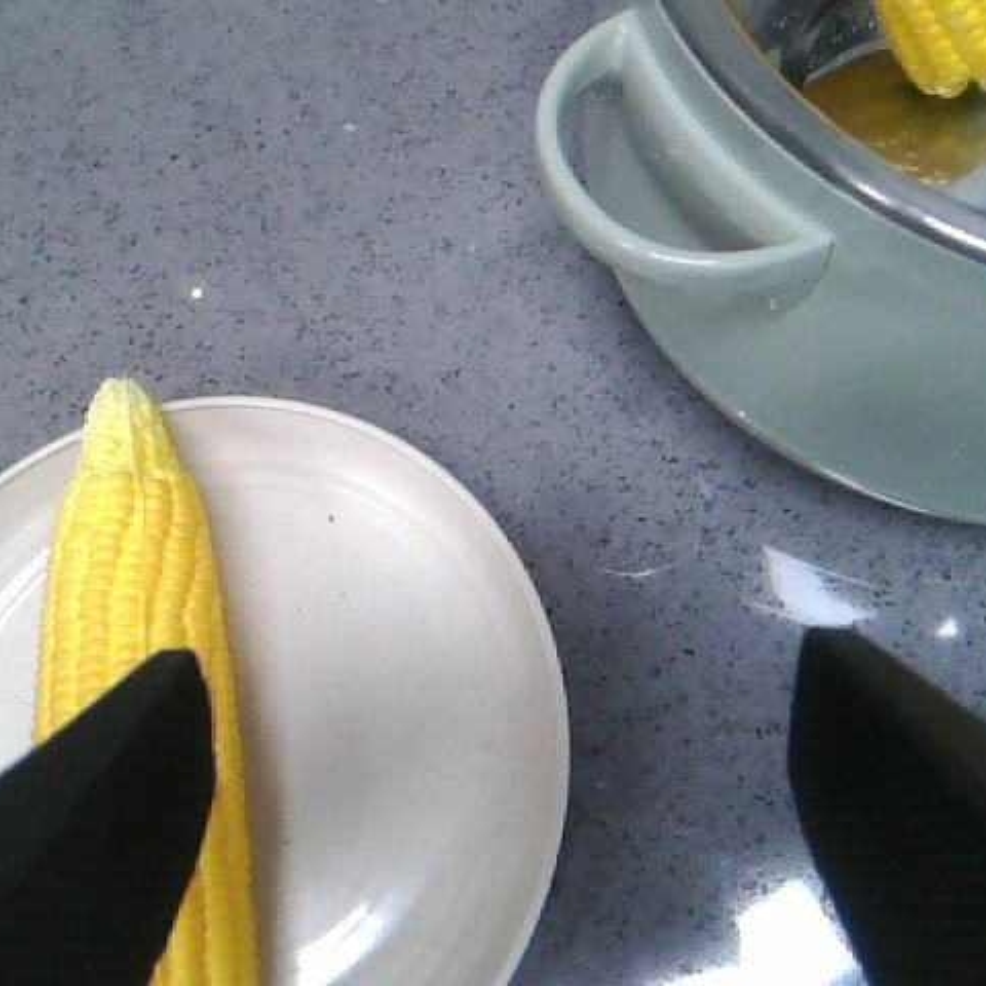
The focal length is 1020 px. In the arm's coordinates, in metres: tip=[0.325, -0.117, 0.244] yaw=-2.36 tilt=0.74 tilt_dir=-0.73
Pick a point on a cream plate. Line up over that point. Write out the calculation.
Cream plate: pixel (403, 697)
Going straight down, the gripper lands at: (526, 774)
Error right in the image ≈ -0.034 m
Error up in the image ≈ 0.021 m
Image right, in the arm's axes = (cos(yaw), sin(yaw)) = (cos(-2.36), sin(-2.36)) = (-0.710, -0.704)
Image up, in the arm's axes = (-sin(yaw), cos(yaw)) = (0.704, -0.710)
Move = error right × image right + error up × image up = -0.034 × (-0.710, -0.704) + 0.021 × (0.704, -0.710) = (0.039, 0.009) m
New position = tip + move = (0.325, -0.117) + (0.039, 0.009) = (0.364, -0.108) m
Length of the move = √(0.039² + 0.009²) = 0.040 m
Lined up before moving (within 0.02 m)? 0.040 ≥ 0.02, so no
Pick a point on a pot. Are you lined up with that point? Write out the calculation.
Pot: pixel (956, 344)
Going straight down, the gripper lands at: (526, 774)
Error right in the image ≈ 0.089 m
Error up in the image ≈ 0.080 m
Image right, in the arm's axes = (cos(yaw), sin(yaw)) = (cos(-2.36), sin(-2.36)) = (-0.710, -0.704)
Image up, in the arm's axes = (-sin(yaw), cos(yaw)) = (0.704, -0.710)
Move = error right × image right + error up × image up = 0.089 × (-0.710, -0.704) + 0.080 × (0.704, -0.710) = (-0.007, -0.119) m
New position = tip + move = (0.325, -0.117) + (-0.007, -0.119) = (0.318, -0.236) m
Length of the move = √((-0.007)² + (-0.119)²) = 0.119 m
Lined up (within 0.02 m)? 0.119 ≥ 0.02, so no
